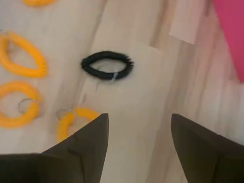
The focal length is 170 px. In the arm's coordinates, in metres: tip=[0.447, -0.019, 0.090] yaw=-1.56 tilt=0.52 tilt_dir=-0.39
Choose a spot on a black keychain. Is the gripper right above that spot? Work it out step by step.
Black keychain: at (107, 66)
Spot straight below the gripper: (117, 116)
Offset right in the image ≈ -0.013 m
Offset up in the image ≈ 0.062 m
Image right, in the arm's axes = (cos(yaw), sin(yaw)) = (cos(-1.56), sin(-1.56)) = (0.011, -1.000)
Image up, in the arm's axes = (-sin(yaw), cos(yaw)) = (1.000, 0.011)
Move = offset right × image right + offset up × image up = -0.013 × (0.011, -1.000) + 0.062 × (1.000, 0.011) = (0.062, 0.014) m
Target = tip + move = (0.447, -0.019) + (0.062, 0.014) = (0.509, -0.005) m
Distance to move = √(0.062² + 0.014²) = 0.064 m
Lined up (within 0.02 m)? 0.064 ≥ 0.02, so no
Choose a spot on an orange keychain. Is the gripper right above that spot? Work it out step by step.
Orange keychain: at (73, 122)
Spot straight below the gripper: (117, 116)
Offset right in the image ≈ -0.052 m
Offset up in the image ≈ -0.006 m
Image right, in the arm's axes = (cos(yaw), sin(yaw)) = (cos(-1.56), sin(-1.56)) = (0.011, -1.000)
Image up, in the arm's axes = (-sin(yaw), cos(yaw)) = (1.000, 0.011)
Move = offset right × image right + offset up × image up = -0.052 × (0.011, -1.000) + (-0.006) × (1.000, 0.011) = (-0.007, 0.052) m
Target = tip + move = (0.447, -0.019) + (-0.007, 0.052) = (0.440, 0.033) m
Distance to move = √((-0.007)² + 0.052²) = 0.052 m
Lined up (within 0.02 m)? 0.052 ≥ 0.02, so no
